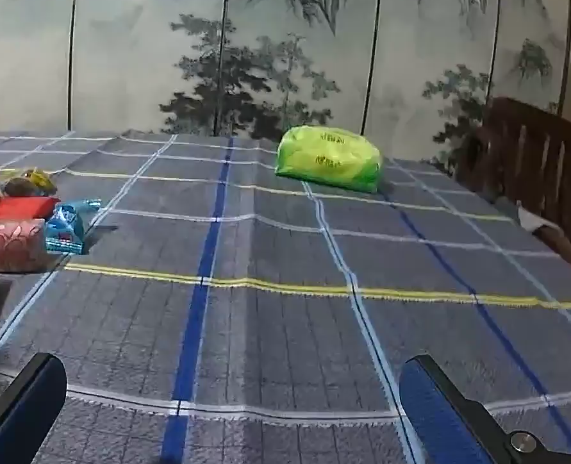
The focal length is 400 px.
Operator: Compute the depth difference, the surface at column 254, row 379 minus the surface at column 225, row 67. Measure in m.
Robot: -0.936 m.
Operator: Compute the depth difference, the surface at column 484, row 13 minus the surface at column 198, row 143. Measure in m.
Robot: 0.526 m.
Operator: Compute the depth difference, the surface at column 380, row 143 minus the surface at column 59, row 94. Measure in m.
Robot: 0.251 m.
